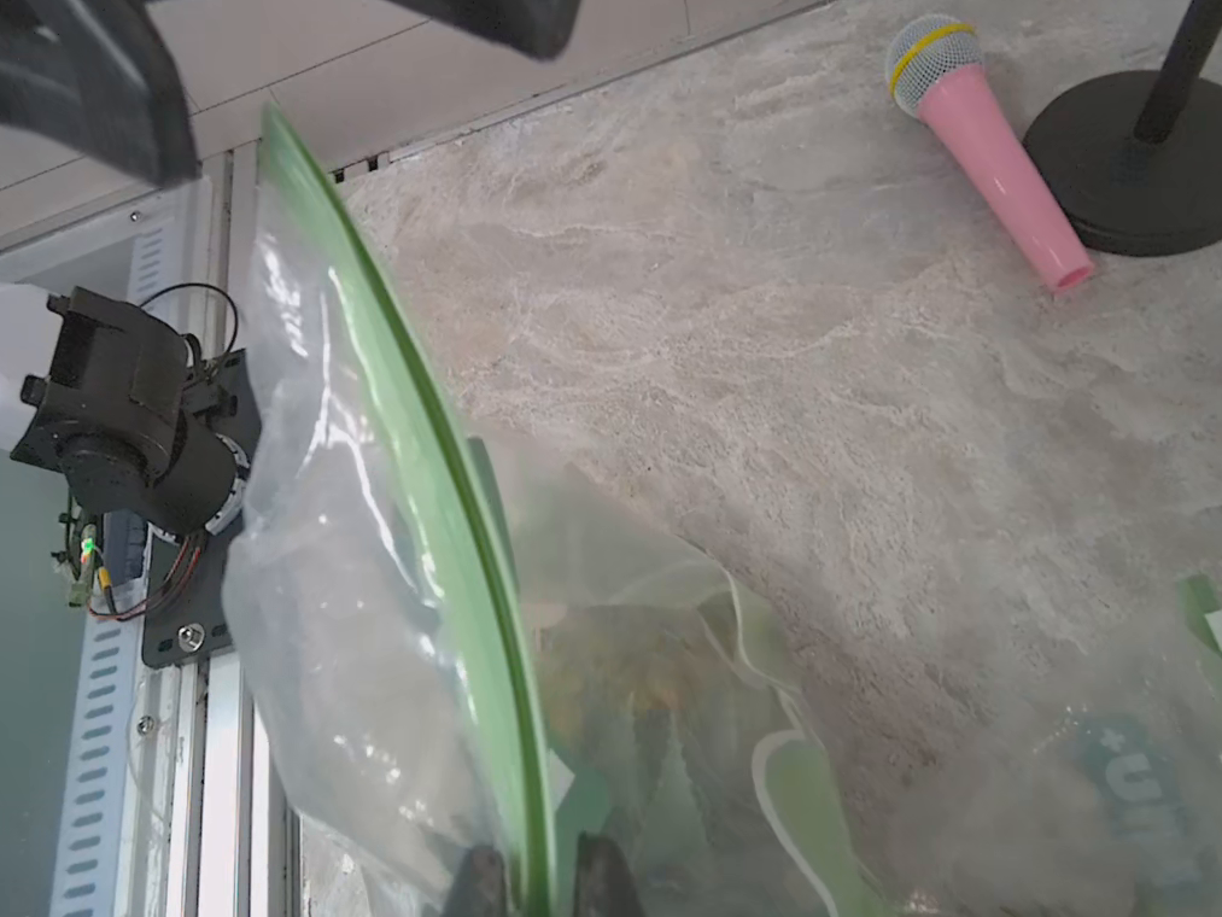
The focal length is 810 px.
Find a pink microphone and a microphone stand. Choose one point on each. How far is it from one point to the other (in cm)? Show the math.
Pink microphone: pixel (935, 72), depth ~ 47.2 cm
Microphone stand: pixel (1152, 147), depth ~ 44.0 cm
Difference in the image plane ~ 11.4 cm
Depth difference = 47.2 - 44.0 = 3.2 cm
Distance = sqrt(difference in the image plane**2 + depth difference**2) = sqrt(11.4**2 + 3.2**2) = 11.8 cm
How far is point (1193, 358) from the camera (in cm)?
40.0
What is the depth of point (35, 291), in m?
0.401
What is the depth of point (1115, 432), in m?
0.395
